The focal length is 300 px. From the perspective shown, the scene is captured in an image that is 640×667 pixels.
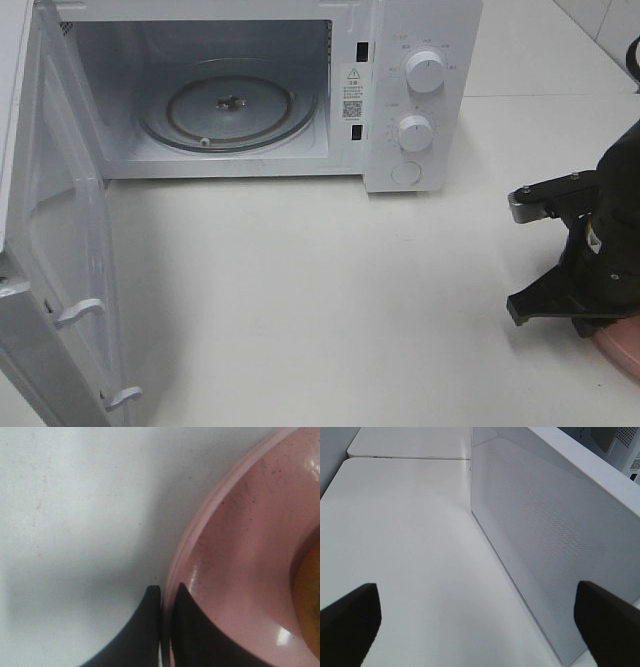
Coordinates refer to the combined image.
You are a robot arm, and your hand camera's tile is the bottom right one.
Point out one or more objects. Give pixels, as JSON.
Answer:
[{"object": "microwave door", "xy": [545, 527]}]

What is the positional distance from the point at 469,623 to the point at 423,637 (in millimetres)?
73

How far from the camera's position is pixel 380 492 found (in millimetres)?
675

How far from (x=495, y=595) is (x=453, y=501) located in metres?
0.25

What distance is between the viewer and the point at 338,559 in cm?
54.7

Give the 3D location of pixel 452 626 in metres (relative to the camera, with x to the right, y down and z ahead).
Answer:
(-0.046, 0.120, 0.467)

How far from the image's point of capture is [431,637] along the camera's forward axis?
1.484 feet

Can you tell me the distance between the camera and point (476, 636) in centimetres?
45.9

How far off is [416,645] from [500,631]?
127 mm

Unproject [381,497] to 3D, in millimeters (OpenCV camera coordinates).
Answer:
(-220, -110, 663)

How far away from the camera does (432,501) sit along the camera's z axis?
0.66 meters

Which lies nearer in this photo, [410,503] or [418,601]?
[418,601]

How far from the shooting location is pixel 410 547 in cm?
57.5

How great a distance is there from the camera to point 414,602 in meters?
0.49

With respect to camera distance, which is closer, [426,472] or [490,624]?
[490,624]

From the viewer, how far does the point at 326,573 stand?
0.53 m

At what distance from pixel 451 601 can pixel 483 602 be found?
0.05 m

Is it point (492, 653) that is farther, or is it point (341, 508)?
point (341, 508)
